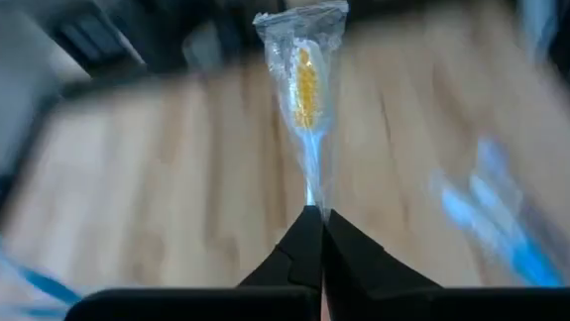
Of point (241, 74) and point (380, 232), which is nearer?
point (380, 232)

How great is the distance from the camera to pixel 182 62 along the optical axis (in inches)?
19.59

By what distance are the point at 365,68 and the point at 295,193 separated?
19.0 centimetres

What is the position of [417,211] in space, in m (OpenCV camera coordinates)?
(0.128, 0.049, 0.305)

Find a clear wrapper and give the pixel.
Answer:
(305, 83)

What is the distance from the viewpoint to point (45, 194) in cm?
46.3

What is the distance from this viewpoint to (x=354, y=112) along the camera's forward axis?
38.5cm

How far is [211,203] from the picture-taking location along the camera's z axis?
0.377 meters

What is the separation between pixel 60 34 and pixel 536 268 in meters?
0.439

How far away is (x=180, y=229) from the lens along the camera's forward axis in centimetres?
37.1

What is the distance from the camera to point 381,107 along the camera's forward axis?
379mm

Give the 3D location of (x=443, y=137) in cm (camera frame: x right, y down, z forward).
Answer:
(16.9, -2.5, 33.8)

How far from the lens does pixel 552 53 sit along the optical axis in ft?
1.153

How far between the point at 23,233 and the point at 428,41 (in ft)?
1.960

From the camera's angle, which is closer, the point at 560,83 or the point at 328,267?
the point at 328,267

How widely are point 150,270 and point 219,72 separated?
0.293 metres

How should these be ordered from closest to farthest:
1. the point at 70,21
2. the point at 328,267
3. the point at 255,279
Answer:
the point at 255,279, the point at 328,267, the point at 70,21

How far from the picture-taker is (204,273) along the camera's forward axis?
0.336m
